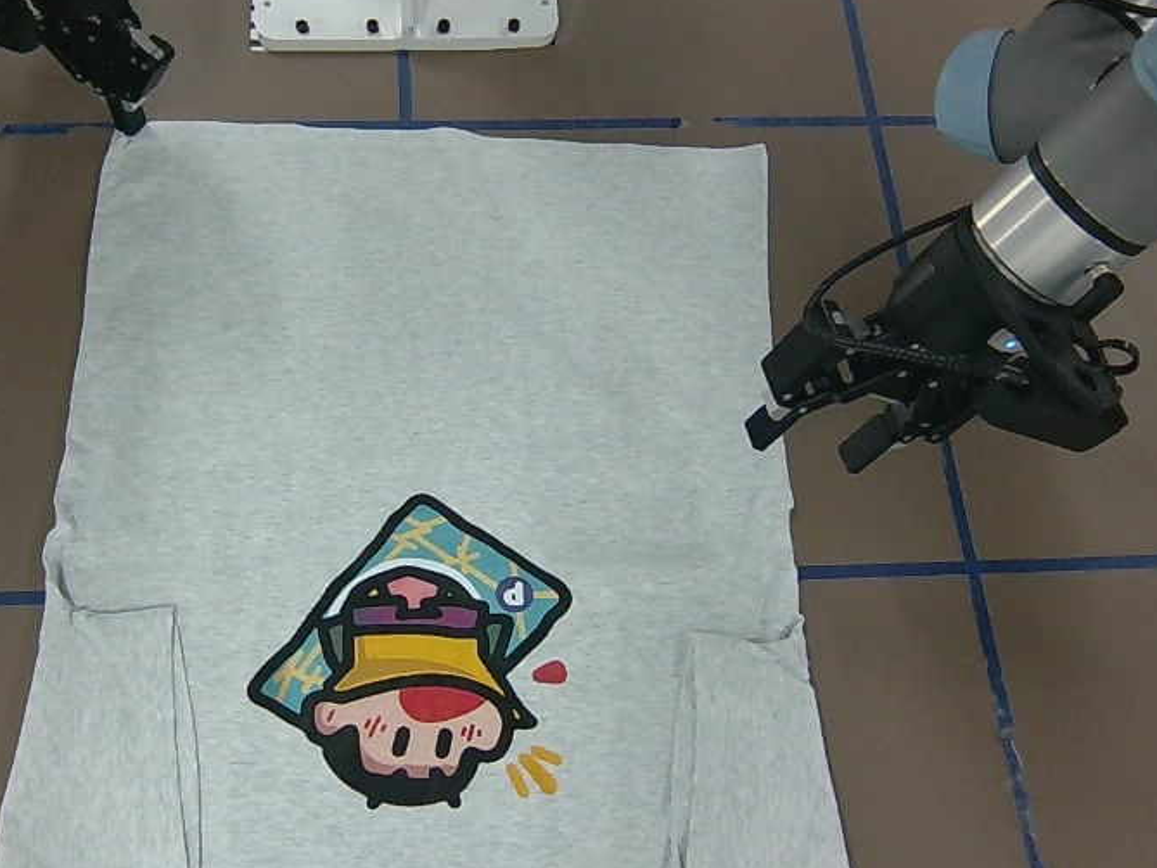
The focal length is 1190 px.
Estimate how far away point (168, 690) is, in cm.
78.8
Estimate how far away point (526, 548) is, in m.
0.843
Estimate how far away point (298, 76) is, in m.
1.016
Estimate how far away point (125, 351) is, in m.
0.894
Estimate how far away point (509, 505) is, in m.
0.853
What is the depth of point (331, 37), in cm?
102.1
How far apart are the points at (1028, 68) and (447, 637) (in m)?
0.503
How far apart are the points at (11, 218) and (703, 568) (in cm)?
59.7
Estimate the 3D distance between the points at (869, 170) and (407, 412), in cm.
44.9
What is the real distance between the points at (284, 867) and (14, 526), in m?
0.305
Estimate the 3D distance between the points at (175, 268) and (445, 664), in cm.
37.5
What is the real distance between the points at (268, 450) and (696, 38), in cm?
53.2
